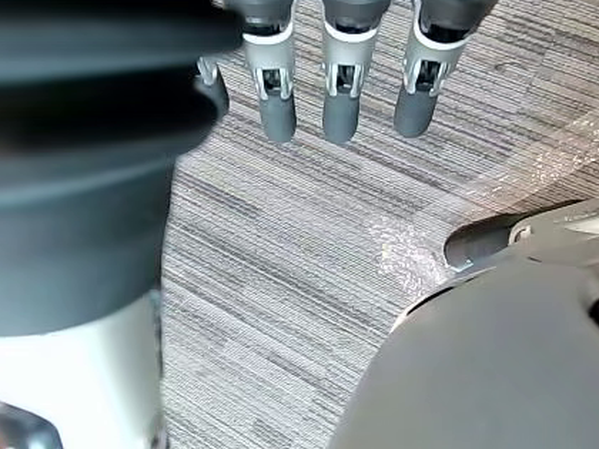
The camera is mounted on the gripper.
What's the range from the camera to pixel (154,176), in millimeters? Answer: In this image, the depth of pixel (154,176) is roughly 69 millimeters.
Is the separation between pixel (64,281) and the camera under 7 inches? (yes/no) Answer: Yes
